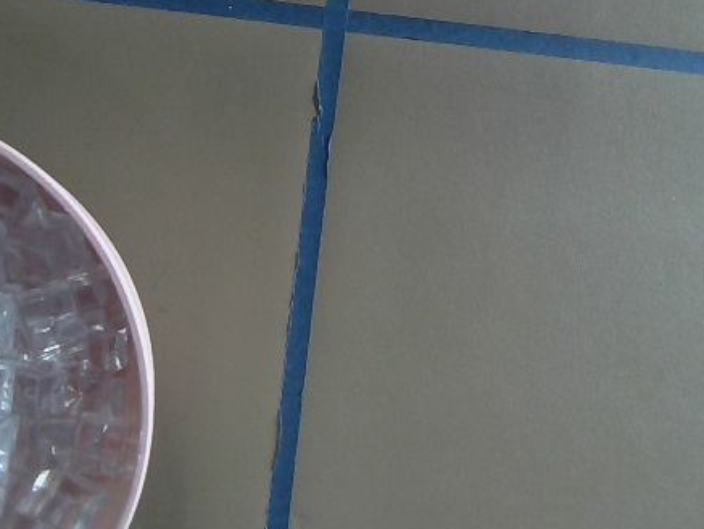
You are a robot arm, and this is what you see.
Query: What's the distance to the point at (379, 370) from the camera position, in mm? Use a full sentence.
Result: The estimated depth of the point at (379, 370) from the camera is 344 mm.
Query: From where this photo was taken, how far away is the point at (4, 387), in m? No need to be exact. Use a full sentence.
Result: The camera sees the point at (4, 387) at a depth of 0.29 m.
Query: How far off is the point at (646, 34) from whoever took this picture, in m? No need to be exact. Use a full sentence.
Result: The distance between the lens and the point at (646, 34) is 0.34 m.
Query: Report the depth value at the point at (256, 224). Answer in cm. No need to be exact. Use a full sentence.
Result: From the viewpoint of this photo, the point at (256, 224) is 34 cm away.
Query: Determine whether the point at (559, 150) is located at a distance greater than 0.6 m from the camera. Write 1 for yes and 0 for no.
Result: 0
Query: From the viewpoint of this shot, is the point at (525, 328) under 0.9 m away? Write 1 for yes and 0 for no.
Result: 1
